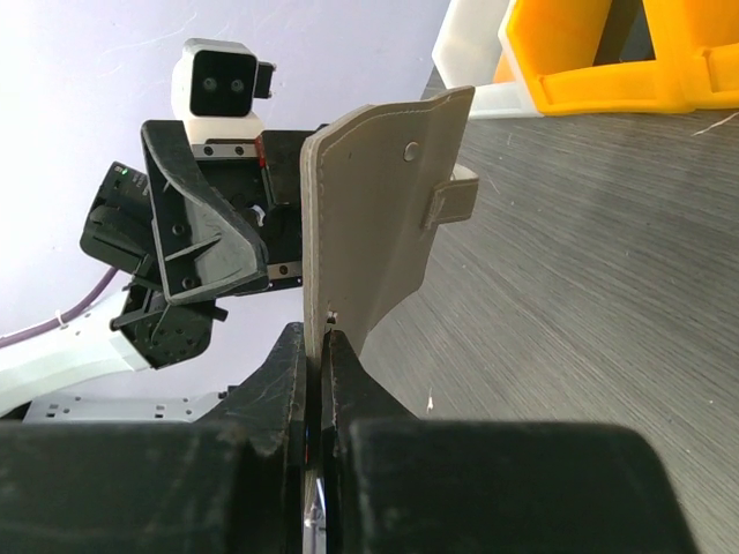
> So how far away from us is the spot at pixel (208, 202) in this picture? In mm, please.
231
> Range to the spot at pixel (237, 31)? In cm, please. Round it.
64
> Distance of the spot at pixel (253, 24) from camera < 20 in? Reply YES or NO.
NO
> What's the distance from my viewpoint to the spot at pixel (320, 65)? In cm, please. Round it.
68
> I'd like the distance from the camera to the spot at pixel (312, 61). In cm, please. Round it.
68
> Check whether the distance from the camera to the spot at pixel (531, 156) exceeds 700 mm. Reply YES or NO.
NO
